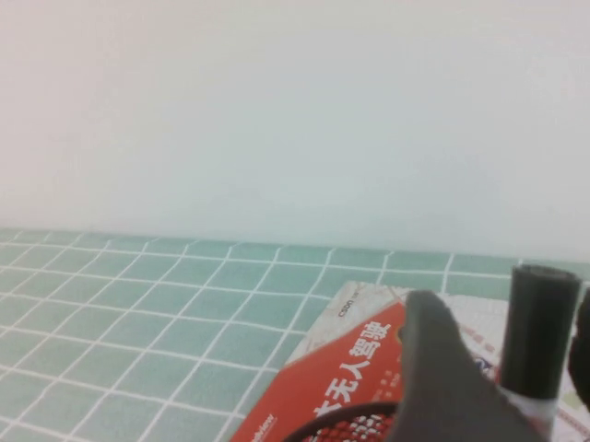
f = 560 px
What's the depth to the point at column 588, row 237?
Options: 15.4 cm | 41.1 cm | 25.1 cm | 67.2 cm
41.1 cm
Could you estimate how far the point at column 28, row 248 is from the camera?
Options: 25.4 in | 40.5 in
25.4 in
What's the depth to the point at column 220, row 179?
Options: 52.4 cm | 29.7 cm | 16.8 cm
52.4 cm
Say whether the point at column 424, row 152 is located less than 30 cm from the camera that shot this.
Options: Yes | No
No
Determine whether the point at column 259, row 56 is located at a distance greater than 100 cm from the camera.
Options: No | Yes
No
